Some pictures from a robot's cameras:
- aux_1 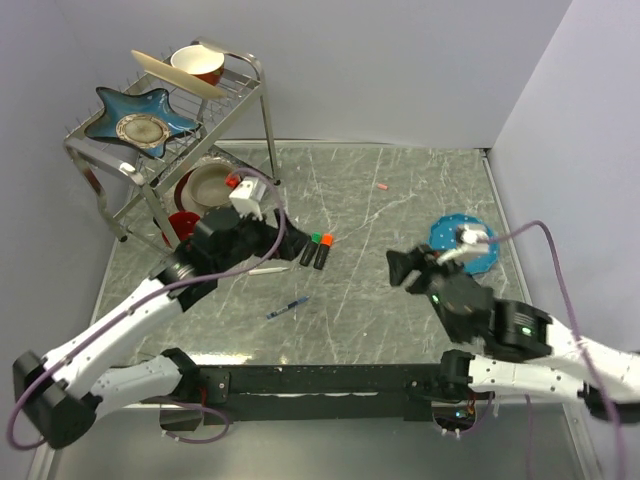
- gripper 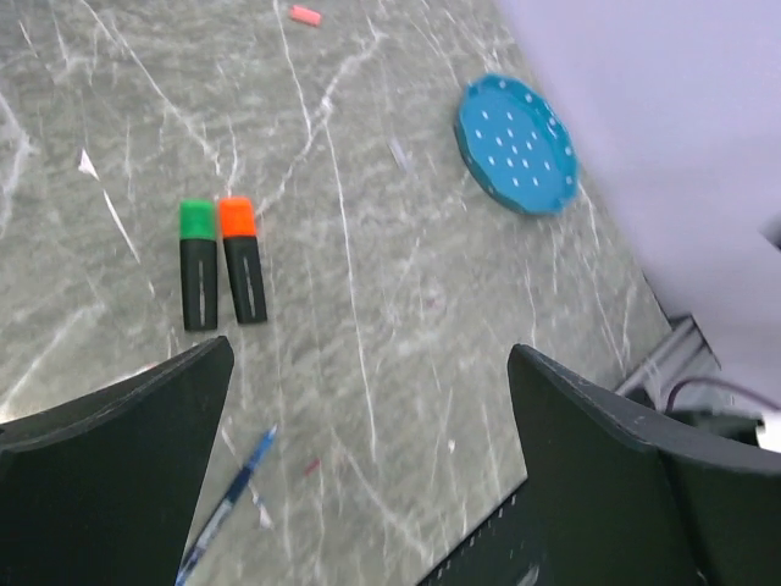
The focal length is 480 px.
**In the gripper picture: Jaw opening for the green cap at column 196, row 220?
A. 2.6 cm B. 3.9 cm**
A

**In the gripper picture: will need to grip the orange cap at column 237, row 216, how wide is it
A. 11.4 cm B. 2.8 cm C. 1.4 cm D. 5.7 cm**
B

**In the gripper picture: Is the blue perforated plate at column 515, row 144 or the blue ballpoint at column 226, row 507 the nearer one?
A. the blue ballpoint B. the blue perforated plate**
A

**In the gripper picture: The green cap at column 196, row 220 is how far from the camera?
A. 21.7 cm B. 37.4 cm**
B

